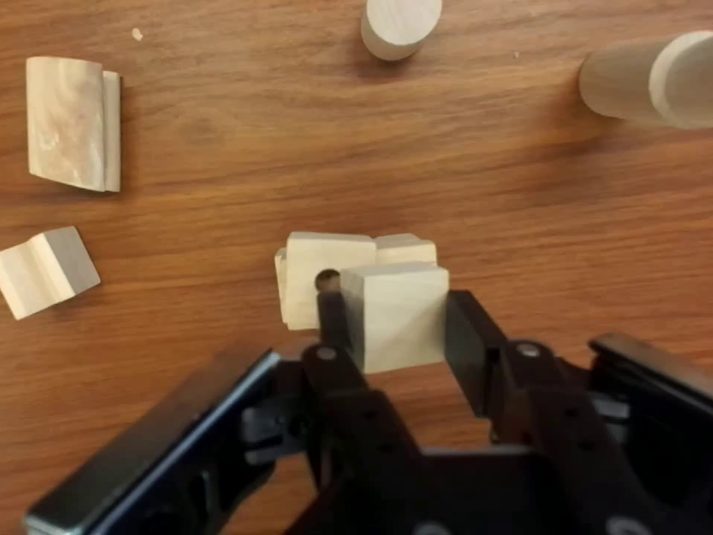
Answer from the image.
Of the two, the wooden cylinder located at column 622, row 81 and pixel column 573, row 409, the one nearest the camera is pixel column 573, row 409.
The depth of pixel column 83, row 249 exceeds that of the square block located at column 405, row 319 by 3 inches.
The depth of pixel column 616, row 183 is 10 inches.
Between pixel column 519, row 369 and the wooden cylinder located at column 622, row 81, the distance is 6 inches.
